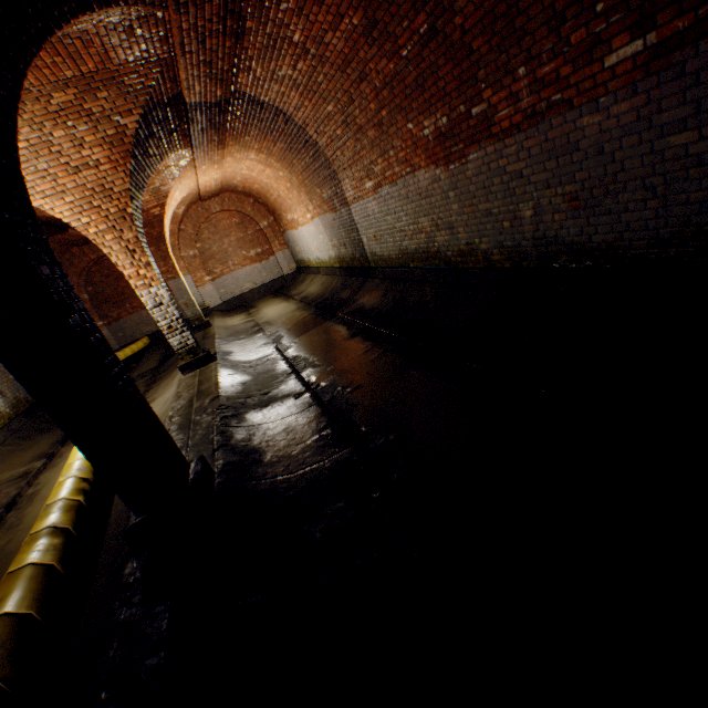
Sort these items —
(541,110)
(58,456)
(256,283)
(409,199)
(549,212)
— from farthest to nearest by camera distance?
1. (256,283)
2. (58,456)
3. (409,199)
4. (549,212)
5. (541,110)

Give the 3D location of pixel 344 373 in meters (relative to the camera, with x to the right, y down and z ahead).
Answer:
(-0.15, 0.31, 5.64)

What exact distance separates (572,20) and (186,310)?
451 inches

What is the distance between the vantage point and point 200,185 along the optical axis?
474 inches

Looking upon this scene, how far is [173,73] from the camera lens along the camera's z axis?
511 centimetres

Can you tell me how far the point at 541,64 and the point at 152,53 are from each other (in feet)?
15.3

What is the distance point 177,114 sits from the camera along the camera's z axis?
638 centimetres

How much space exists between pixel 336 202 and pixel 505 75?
597 centimetres

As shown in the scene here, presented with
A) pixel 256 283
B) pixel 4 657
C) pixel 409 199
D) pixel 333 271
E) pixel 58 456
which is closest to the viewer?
pixel 4 657

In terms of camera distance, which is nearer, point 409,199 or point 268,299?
point 409,199

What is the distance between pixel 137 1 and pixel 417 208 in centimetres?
435

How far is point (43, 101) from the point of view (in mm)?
4484

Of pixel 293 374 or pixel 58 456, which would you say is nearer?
pixel 293 374

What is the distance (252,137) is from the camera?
885 centimetres

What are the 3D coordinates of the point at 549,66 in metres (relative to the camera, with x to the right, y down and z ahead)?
(1.82, -2.67, 3.30)

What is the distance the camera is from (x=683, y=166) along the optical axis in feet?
9.25

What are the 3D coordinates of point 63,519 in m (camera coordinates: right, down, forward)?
(-2.77, 1.58, 3.38)

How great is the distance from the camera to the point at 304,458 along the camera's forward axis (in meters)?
3.65

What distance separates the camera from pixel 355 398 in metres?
4.76

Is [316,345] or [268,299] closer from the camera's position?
[316,345]

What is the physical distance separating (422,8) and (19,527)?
840 centimetres

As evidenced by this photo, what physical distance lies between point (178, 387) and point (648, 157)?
724 centimetres

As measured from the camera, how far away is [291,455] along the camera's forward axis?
3.76m
